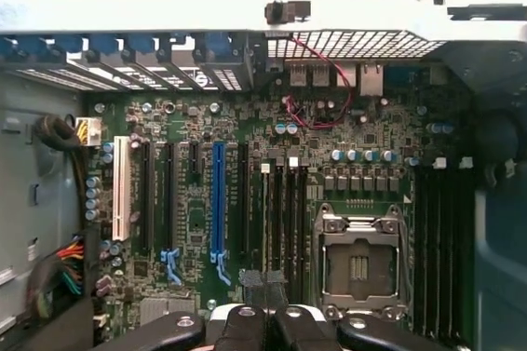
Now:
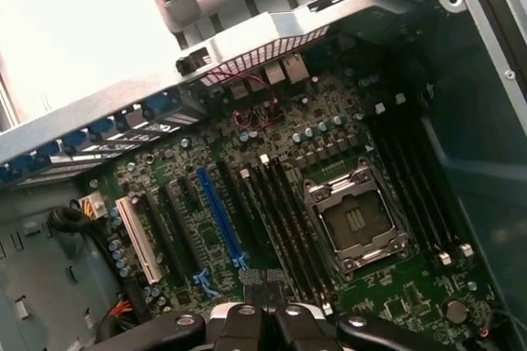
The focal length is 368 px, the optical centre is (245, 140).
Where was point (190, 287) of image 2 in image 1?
[153, 260]
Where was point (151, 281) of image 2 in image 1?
[115, 237]
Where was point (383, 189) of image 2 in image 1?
[402, 249]
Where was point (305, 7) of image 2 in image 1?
[444, 9]
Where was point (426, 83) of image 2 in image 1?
[509, 159]
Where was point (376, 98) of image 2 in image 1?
[439, 150]
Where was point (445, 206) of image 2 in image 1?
[460, 296]
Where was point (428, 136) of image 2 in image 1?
[476, 215]
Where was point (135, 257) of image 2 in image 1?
[109, 204]
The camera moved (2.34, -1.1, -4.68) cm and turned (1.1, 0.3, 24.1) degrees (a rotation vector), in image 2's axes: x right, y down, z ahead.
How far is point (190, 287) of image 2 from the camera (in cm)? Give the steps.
In image 1: (153, 260)
Lens distortion: small
Corrected for the turn = (153, 260) rotated by (-1.1, -0.3, -24.1) degrees = (209, 296)
Shift in x = 209 - 190 = 19 px
Pixels from centre = 209 - 245 = -36 px
Depth = (focal length * move right - pixels from centre * move ahead) / shift = (368 * 2.34 - (-36) * (-4.68)) / 19 = (861.12 - 168.48) / 19 = 692.64 / 19 = 36.5 cm
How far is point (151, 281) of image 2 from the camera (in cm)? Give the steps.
In image 1: (115, 237)
Lens distortion: small
Corrected for the turn = (115, 237) rotated by (-1.1, -0.3, -24.1) degrees = (165, 290)
Shift in x = 165 - 151 = 14 px
Pixels from centre = 165 - 245 = -80 px
Depth = (focal length * move right - pixels from centre * move ahead) / shift = (368 * 2.34 - (-80) * (-4.68)) / 14 = (861.12 - 374.4) / 14 = 486.72 / 14 = 34.8 cm
